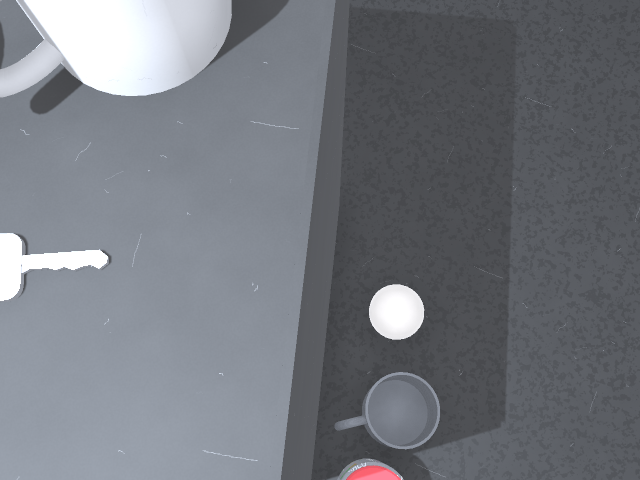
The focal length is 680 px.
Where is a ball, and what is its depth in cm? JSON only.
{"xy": [396, 312], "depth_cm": 81.1}
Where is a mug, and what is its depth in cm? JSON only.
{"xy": [398, 411], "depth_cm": 84.1}
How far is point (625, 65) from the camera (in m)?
0.974
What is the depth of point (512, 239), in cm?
90.4
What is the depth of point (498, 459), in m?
0.828
